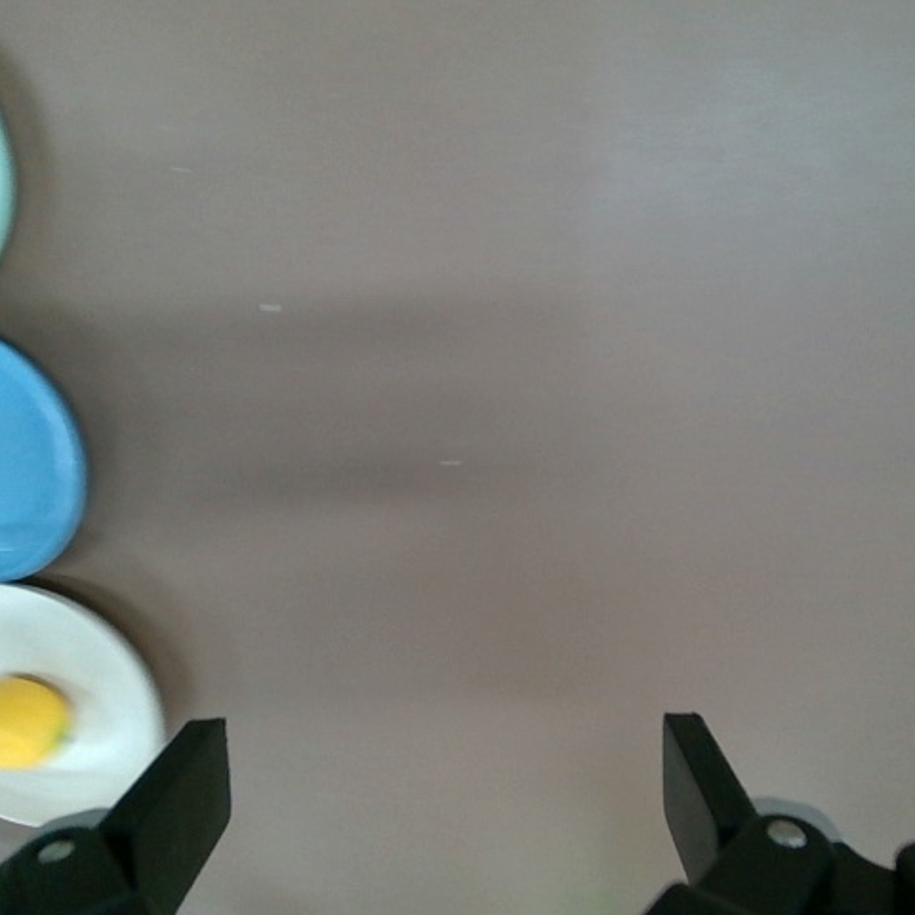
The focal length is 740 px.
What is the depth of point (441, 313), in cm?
48.0
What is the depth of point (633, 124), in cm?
43.6
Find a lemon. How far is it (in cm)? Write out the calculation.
Pixel: (12, 721)
Edge pixels: (9, 677), (9, 769)
Size in pixels = 769 - 677 = 92 px
Physical size ≈ 6.7 cm
Depth = focal length · physical size / size in pixels = 740 · 6.7 / 92 = 53.9 cm
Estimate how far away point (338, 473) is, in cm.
52.0
